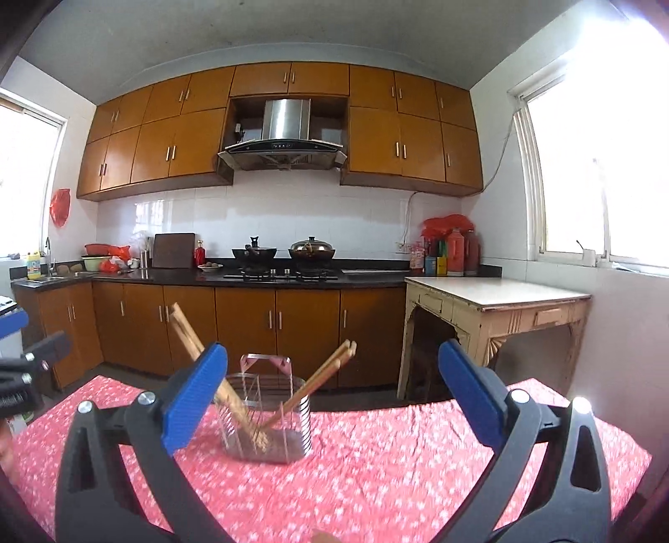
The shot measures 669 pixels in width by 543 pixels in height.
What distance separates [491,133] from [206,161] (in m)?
2.116

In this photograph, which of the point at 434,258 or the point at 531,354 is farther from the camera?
the point at 434,258

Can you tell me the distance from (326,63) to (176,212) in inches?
67.92

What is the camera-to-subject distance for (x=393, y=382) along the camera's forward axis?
1.585 meters

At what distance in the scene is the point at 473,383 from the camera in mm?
78

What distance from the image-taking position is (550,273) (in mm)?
1100

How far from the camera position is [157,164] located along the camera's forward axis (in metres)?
1.451

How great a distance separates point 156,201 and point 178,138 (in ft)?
2.214

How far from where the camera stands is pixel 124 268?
5.467 feet

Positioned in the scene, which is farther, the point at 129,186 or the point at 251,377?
the point at 129,186

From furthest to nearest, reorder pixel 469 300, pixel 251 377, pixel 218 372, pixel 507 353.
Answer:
pixel 507 353 → pixel 469 300 → pixel 251 377 → pixel 218 372

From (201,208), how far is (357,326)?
153.8 cm

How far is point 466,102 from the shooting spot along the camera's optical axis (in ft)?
5.371

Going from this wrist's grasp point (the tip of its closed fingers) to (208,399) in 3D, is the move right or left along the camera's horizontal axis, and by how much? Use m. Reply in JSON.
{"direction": "left", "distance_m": 0.052}

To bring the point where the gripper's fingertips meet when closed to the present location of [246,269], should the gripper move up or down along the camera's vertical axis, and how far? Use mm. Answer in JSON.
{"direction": "up", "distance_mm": 60}

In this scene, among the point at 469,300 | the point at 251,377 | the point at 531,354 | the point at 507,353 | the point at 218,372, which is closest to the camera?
the point at 218,372

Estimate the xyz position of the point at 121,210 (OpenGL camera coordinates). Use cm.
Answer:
(-203.7, 59.8, -178.5)

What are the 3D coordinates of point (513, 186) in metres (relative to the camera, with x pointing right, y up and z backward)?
(1.231, 0.590, -1.373)

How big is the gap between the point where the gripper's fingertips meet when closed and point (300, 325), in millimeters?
1381

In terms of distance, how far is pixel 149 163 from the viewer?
1.441 metres

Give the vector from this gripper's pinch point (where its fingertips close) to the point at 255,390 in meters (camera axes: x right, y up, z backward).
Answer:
(-0.130, -0.158, -0.249)

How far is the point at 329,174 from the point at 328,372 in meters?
1.891

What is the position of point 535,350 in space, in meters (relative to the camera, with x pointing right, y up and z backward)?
(1.229, -0.473, -1.153)

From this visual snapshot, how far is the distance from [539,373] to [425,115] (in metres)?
1.957

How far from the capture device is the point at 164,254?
179.0 centimetres

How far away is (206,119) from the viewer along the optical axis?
4.783ft

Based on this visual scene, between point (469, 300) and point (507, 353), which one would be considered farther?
point (507, 353)
